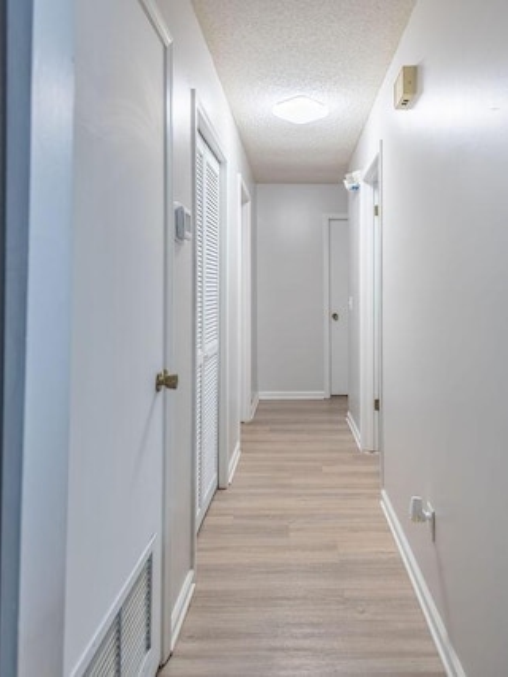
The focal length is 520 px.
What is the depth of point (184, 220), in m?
1.840
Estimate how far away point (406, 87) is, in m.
2.127
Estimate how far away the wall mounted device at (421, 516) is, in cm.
197.5
